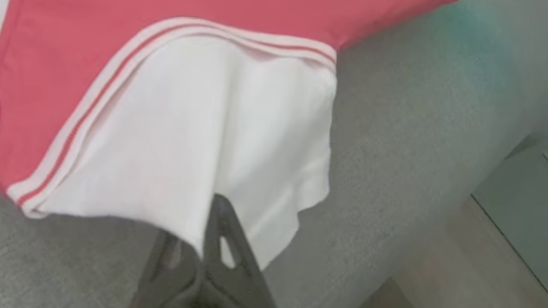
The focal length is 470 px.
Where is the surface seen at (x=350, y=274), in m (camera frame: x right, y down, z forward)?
(0.044, 0.070, 0.280)

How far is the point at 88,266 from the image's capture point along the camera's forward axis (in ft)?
0.60

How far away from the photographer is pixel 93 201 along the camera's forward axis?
125 millimetres

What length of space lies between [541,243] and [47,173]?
1022 mm

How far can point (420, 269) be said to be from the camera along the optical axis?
32.60 inches

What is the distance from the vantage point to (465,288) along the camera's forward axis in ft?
2.77

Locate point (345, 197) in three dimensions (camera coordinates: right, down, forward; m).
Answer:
(0.042, 0.026, 0.289)

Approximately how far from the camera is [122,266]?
193 millimetres

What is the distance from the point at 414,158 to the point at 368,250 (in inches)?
3.34

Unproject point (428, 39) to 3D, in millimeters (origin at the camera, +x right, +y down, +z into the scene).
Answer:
(122, -92, 400)

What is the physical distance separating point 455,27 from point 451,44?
2.5cm

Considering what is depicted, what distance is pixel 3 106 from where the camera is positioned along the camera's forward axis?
6.57 inches

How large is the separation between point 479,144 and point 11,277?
0.36 m

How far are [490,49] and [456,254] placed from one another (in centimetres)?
50.6

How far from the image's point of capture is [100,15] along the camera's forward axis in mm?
195

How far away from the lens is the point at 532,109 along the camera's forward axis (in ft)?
1.58

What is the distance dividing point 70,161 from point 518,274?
3.141 ft

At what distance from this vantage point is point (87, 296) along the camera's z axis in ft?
0.59
